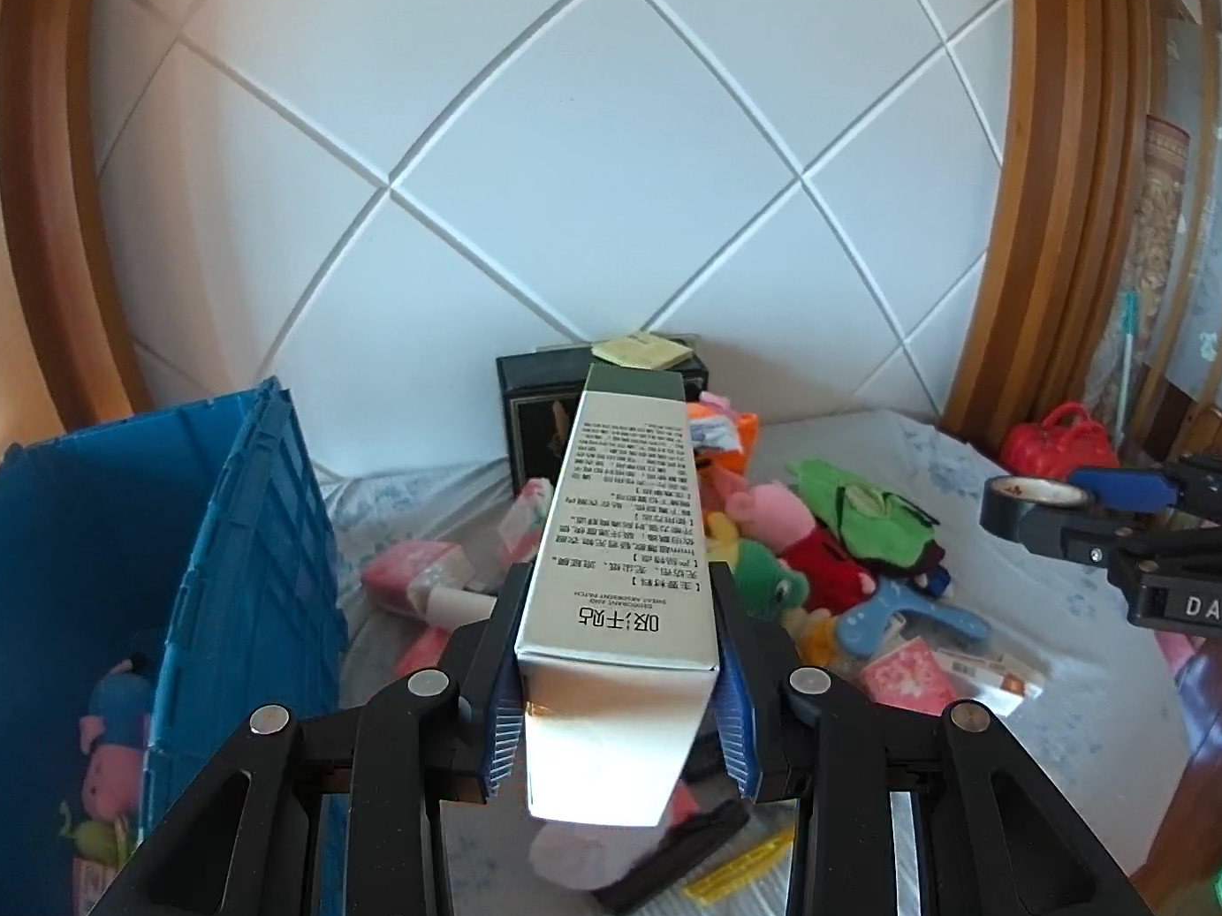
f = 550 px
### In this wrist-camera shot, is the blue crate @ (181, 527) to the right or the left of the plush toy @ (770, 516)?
Left.

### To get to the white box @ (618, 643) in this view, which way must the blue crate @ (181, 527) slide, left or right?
Right.

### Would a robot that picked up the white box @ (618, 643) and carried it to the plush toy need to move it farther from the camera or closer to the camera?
Farther.

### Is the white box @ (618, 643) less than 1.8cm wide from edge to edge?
No.

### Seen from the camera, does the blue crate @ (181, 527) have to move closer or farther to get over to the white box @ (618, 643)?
Closer.

